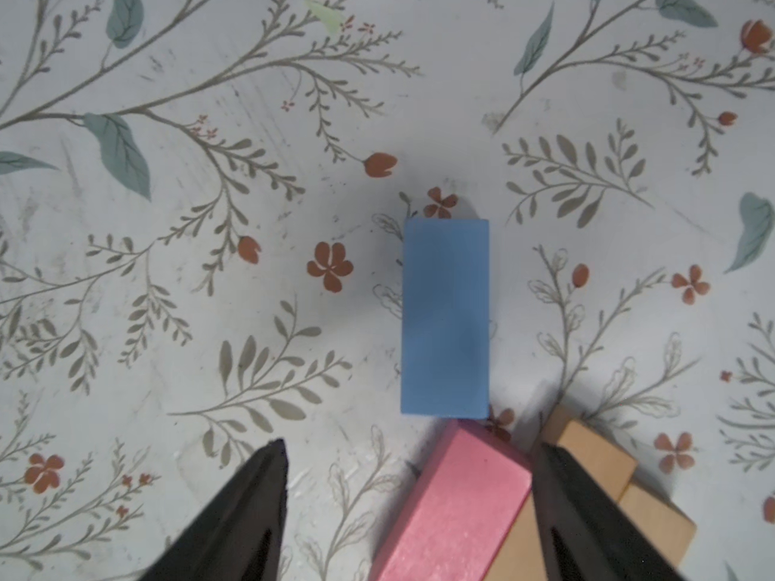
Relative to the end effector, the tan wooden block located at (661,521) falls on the right.
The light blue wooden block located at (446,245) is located 2.5 inches from the end effector's fingertips.
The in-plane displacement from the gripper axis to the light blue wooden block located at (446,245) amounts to 0.4 inches right and 1.0 inches up.
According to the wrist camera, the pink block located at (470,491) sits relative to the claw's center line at 1.5 inches down.
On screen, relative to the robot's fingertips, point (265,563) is lower.
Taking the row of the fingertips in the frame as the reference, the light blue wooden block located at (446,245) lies above it.
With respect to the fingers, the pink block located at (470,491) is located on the right.
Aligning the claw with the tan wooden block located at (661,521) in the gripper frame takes 3.0 inches right and 1.7 inches down.
